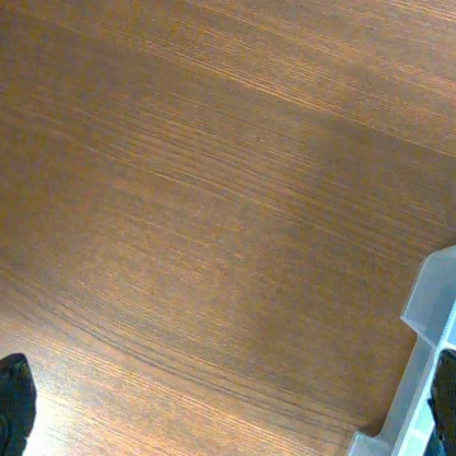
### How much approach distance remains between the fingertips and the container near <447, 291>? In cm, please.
13.3 centimetres

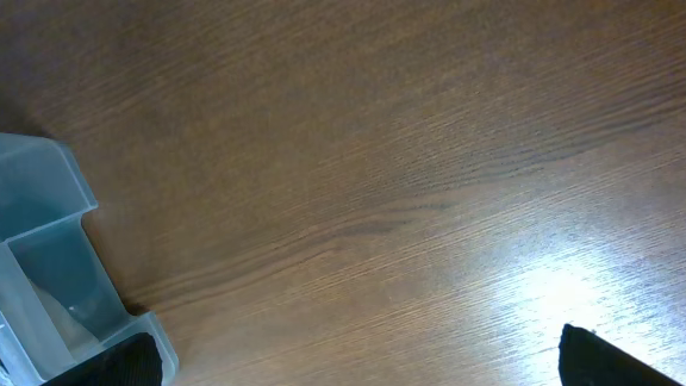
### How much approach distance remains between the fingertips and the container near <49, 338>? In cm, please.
10.8 centimetres

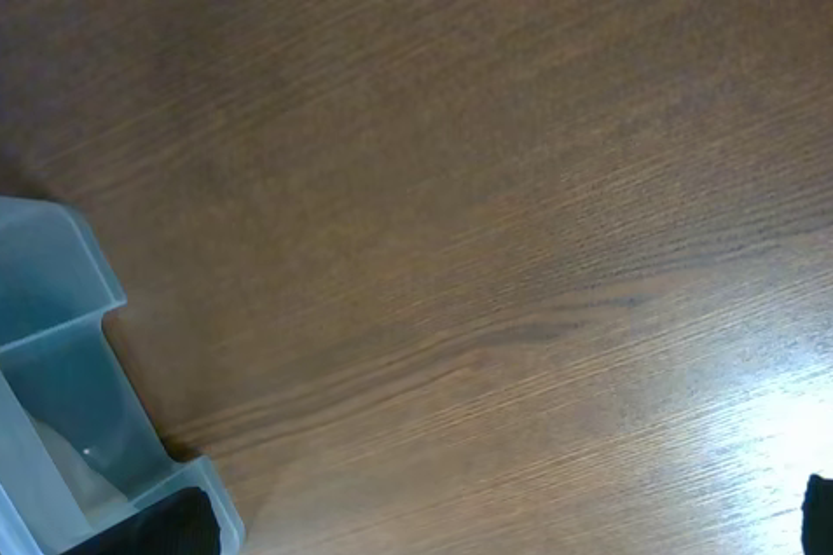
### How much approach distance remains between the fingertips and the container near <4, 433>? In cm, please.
11.0 centimetres

